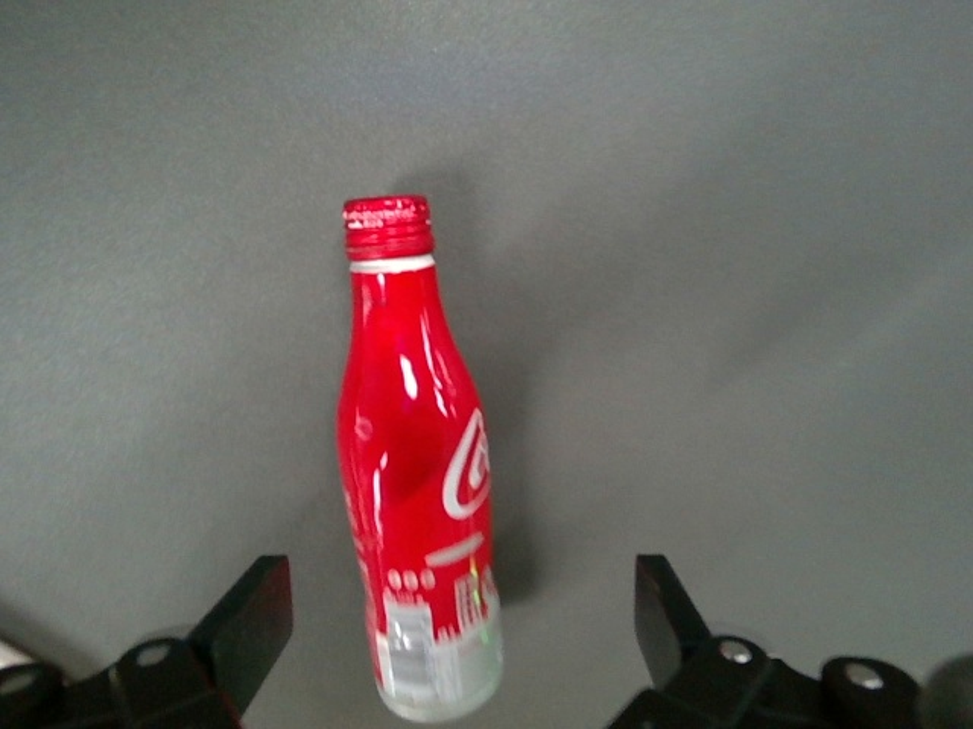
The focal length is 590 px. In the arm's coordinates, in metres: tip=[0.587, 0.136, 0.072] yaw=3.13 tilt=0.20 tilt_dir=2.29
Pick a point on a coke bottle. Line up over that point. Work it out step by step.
Coke bottle: pixel (414, 459)
Where the gripper would land: (450, 514)
Gap right in the image ≈ -0.010 m
Gap up in the image ≈ 0.019 m
Image right, in the arm's axes = (cos(yaw), sin(yaw)) = (cos(3.13), sin(3.13)) = (-1.000, 0.012)
Image up, in the arm's axes = (-sin(yaw), cos(yaw)) = (-0.012, -1.000)
Move = gap right * image right + gap up * image up = -0.010 * (-1.000, 0.012) + 0.019 * (-0.012, -1.000) = (0.010, -0.019) m
Goal = tip + move = (0.587, 0.136) + (0.010, -0.019) = (0.597, 0.117) m
Length of the move = sqrt(0.010^2 + (-0.019)^2) = 0.021 m
Lined up to begin with (within 0.02 m)? 0.021 >= 0.02, so no
